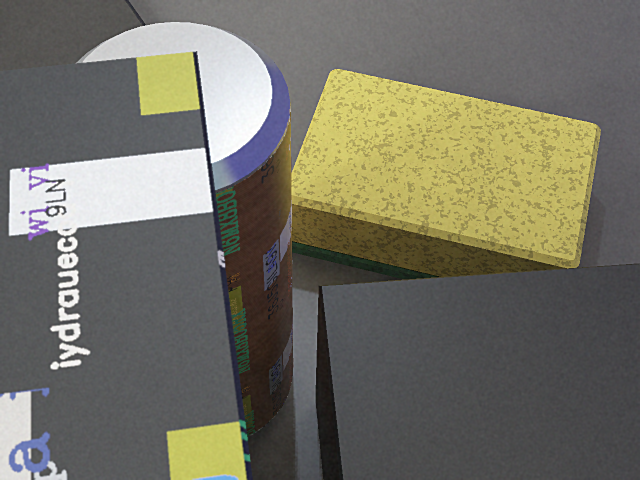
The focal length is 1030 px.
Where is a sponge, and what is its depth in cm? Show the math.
Location: (439, 182)
Endpoints: (297, 158), (586, 219)
Size in pixels = √((586 − 297)² + (219 − 158)²) = 295 px
True size ≈ 9.8 cm
Distance from the camera = focal length × true size ÷ size in pixels = 1030 × 9.8 ÷ 295 = 34.2 cm
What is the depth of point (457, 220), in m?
0.34
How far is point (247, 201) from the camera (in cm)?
22.6
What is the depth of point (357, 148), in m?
0.35
